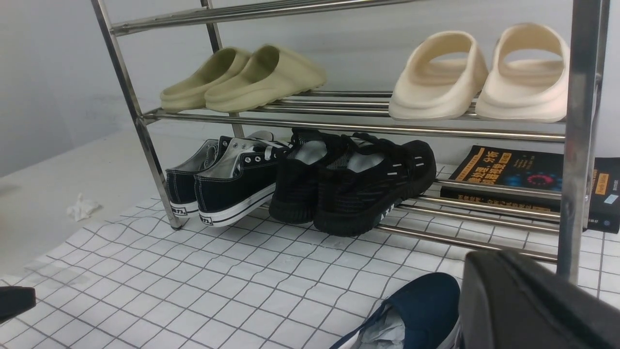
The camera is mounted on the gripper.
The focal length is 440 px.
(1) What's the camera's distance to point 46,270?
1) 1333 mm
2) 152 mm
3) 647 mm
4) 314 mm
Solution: 3
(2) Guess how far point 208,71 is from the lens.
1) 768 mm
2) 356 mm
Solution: 1
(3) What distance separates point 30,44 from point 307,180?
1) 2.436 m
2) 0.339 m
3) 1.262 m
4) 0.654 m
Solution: 3
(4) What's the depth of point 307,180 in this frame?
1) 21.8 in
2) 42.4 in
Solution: 1
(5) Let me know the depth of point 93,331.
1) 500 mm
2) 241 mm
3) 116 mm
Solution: 1
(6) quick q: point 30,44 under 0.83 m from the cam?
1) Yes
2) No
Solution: 2
